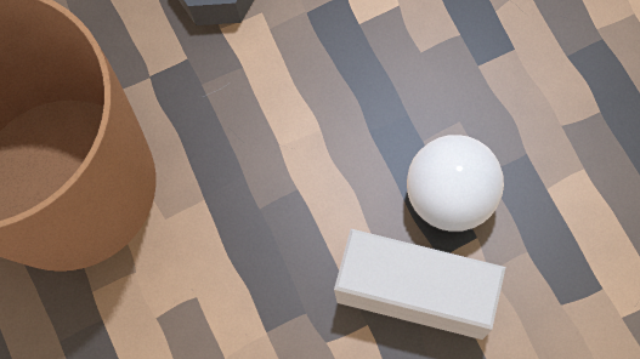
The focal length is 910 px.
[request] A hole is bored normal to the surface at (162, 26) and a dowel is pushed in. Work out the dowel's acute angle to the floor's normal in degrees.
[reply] 0 deg
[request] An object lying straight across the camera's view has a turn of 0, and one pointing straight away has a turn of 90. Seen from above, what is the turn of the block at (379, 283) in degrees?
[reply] 15 deg
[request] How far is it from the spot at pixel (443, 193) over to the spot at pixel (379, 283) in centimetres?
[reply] 4.7 cm
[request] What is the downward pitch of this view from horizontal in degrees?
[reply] 73 deg
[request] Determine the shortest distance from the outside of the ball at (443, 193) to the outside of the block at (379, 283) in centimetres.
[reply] 1.3 cm
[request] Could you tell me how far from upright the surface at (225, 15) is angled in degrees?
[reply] 0 deg
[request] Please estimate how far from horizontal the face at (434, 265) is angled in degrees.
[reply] 0 deg
